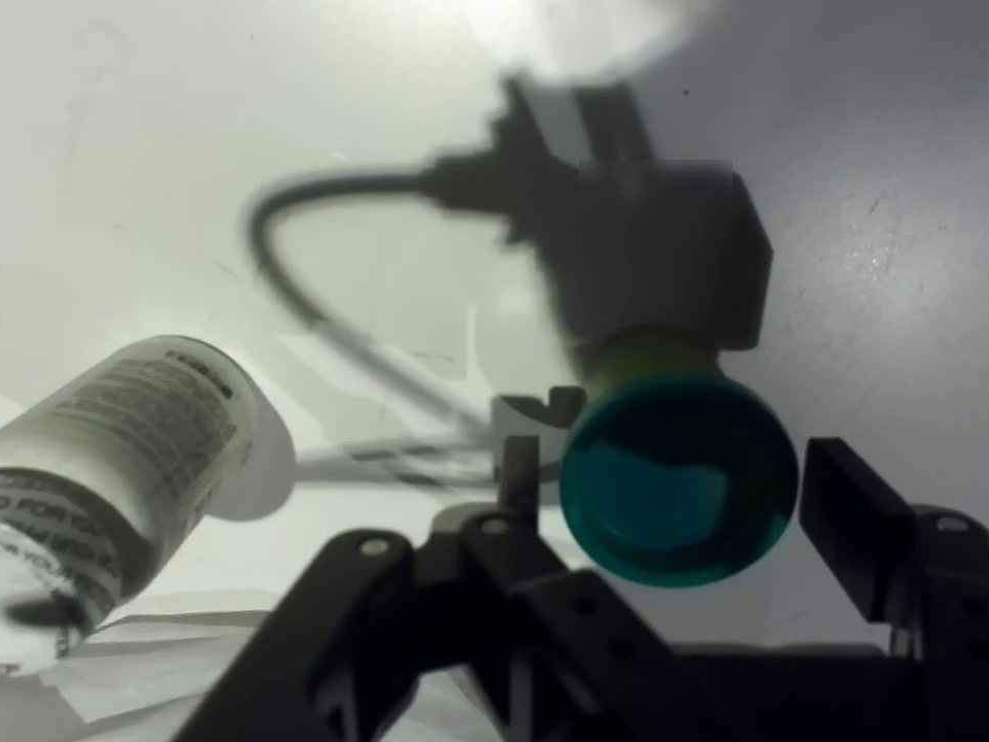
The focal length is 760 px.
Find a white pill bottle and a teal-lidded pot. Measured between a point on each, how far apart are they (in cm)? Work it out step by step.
White pill bottle: pixel (110, 454), depth ≈ 16.0 cm
Teal-lidded pot: pixel (679, 479), depth ≈ 16.2 cm
Gap in the image plane ≈ 12.1 cm
Depth gap = 16.2 - 16.0 = 0.2 cm
Straight-line distance = √(gap in the image plane² + depth gap²) = √(12.1² + 0.2²) = 12.1 cm
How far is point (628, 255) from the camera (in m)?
0.195
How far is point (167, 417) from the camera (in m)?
0.179
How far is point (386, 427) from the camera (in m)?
0.219
